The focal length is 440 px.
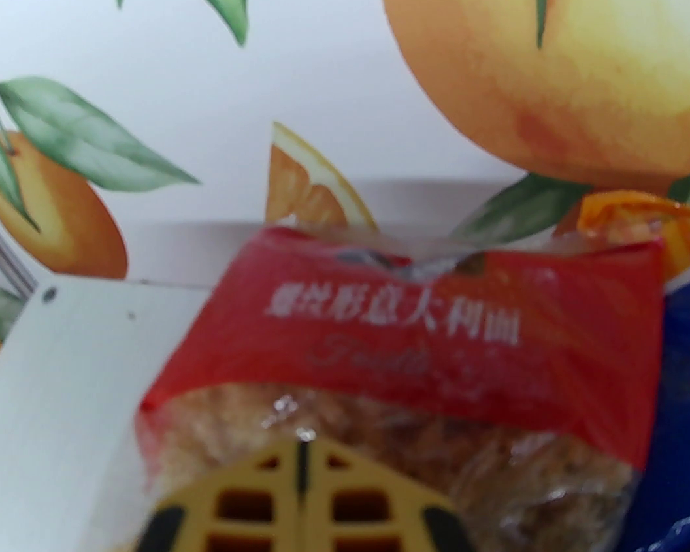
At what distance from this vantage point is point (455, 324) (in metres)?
0.120

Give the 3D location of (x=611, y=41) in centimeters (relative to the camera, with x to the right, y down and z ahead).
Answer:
(17.2, -14.1, 19.9)

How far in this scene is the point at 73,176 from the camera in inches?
15.45

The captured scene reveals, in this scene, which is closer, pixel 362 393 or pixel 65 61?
pixel 362 393

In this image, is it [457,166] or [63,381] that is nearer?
[63,381]

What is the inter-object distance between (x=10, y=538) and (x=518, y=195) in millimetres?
389

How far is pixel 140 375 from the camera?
0.182 metres

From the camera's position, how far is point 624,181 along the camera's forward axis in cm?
27.2

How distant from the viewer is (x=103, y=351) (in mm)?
194

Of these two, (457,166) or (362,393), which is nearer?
(362,393)

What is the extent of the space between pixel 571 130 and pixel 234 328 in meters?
0.255

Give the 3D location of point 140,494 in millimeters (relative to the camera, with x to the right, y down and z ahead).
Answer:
(-79, 90, 144)

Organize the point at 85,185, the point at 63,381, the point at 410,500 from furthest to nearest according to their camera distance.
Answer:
1. the point at 85,185
2. the point at 63,381
3. the point at 410,500

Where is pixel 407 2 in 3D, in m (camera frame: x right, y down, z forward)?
(0.041, -0.160, 0.220)

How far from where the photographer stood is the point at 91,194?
0.409 m

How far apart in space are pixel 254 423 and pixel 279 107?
0.244m

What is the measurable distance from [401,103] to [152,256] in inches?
13.18

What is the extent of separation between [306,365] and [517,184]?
0.812ft

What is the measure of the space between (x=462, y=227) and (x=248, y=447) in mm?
276

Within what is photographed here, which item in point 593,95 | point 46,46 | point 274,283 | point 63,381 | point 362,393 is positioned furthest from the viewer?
point 46,46

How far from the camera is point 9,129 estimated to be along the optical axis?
1.158ft

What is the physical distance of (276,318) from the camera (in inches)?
5.16

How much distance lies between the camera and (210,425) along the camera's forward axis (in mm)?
117
